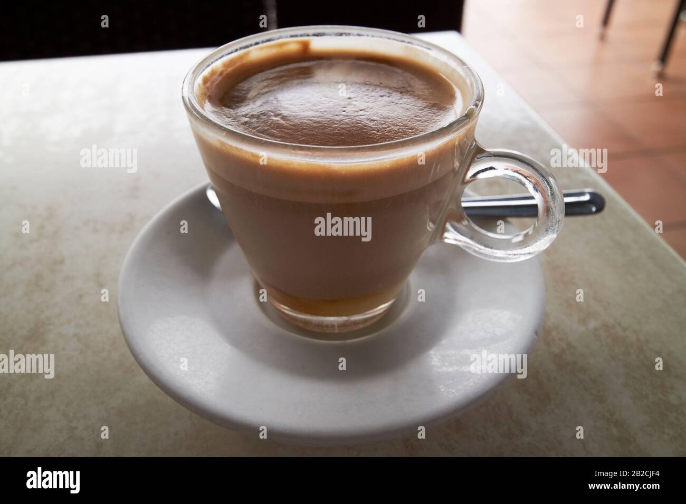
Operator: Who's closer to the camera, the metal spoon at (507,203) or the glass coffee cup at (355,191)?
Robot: It looks like the glass coffee cup is nearer.
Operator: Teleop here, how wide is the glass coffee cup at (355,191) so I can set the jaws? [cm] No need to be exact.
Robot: The glass coffee cup at (355,191): about 9 cm.
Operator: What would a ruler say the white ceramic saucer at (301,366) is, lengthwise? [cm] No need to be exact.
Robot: 12 cm end to end.
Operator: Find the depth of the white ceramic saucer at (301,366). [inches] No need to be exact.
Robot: That's 10 in.
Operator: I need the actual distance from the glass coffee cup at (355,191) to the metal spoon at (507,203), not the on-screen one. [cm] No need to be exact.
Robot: 9 cm
